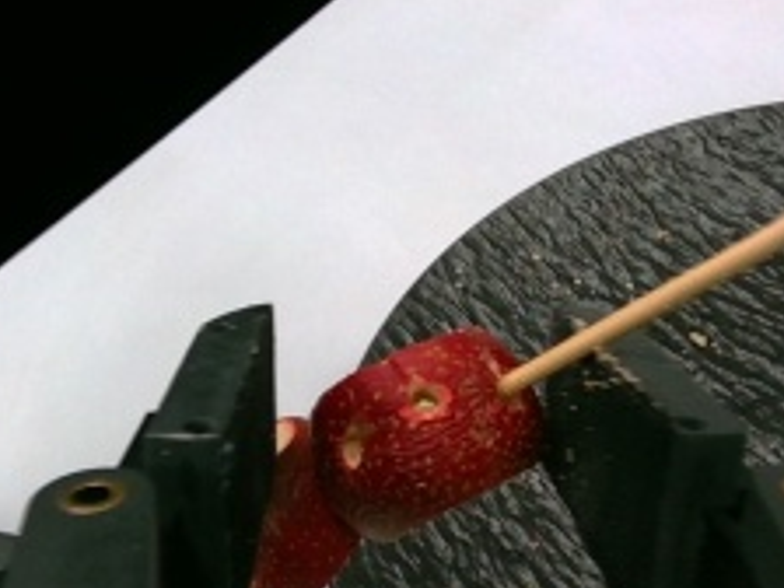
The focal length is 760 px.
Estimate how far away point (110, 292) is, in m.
0.385
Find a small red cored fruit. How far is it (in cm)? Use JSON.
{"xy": [425, 439], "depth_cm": 9.2}
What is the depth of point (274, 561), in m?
0.106
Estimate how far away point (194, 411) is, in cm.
7.9
